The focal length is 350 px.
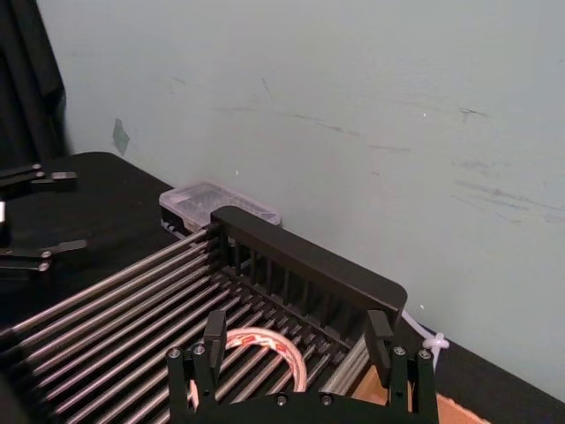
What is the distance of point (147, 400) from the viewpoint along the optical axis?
0.909ft

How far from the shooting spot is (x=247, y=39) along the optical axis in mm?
402

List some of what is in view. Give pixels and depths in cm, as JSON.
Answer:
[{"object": "white tape", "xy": [266, 343], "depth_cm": 31.2}]

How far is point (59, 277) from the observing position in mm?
400

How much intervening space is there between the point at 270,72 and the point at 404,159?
7.26 inches

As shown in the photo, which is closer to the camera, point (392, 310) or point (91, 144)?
point (392, 310)

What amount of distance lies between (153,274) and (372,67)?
0.279 meters

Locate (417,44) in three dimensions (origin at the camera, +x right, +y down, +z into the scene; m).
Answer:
(0.110, -0.143, 0.285)

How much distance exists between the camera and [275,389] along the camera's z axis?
0.913 ft

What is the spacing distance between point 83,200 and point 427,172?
0.519m

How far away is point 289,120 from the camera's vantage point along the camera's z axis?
403mm

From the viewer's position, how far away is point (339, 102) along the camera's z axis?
351 millimetres

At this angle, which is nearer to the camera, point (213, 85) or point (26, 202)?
point (213, 85)

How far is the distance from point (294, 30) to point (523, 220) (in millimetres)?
280

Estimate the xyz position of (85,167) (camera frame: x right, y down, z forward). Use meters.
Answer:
(-0.393, -0.098, 0.680)

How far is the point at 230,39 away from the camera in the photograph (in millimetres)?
420

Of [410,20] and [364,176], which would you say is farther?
[364,176]

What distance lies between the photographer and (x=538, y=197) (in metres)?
0.266
